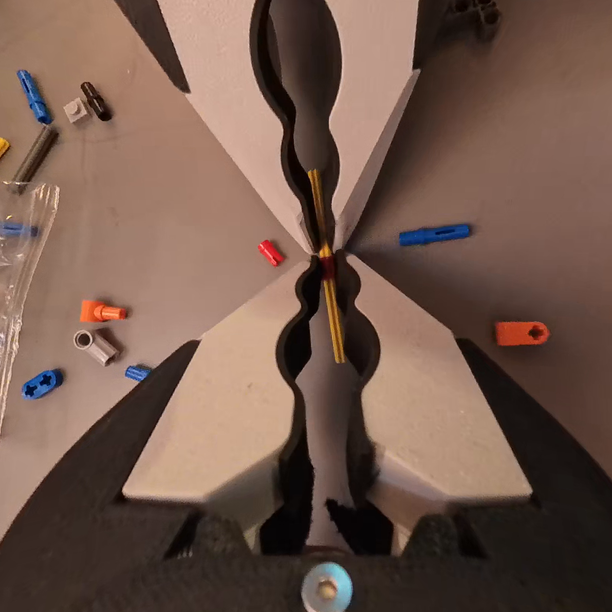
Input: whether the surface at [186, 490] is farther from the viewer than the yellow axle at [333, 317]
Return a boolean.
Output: False
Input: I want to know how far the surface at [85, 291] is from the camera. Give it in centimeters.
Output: 17.1 cm
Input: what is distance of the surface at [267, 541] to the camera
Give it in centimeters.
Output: 15.0 cm
